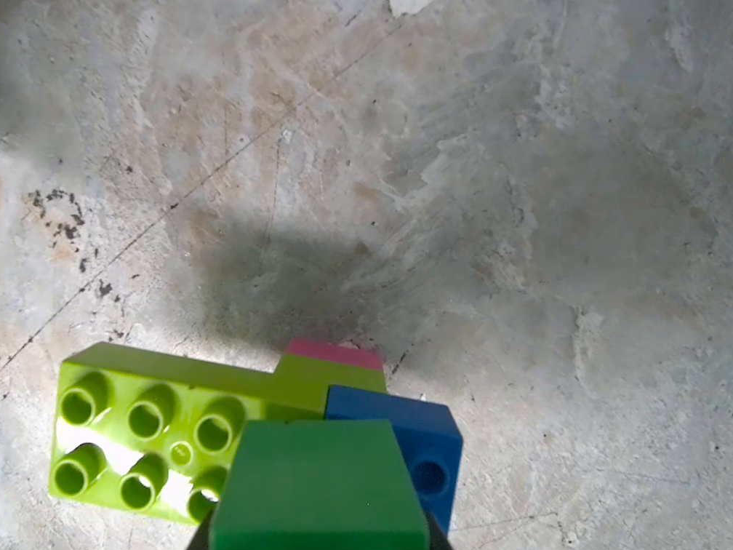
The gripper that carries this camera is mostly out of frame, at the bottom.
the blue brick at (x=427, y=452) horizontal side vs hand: Right.
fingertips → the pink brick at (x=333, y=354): 6.4cm.
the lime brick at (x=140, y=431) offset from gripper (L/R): Left by 4.0cm.
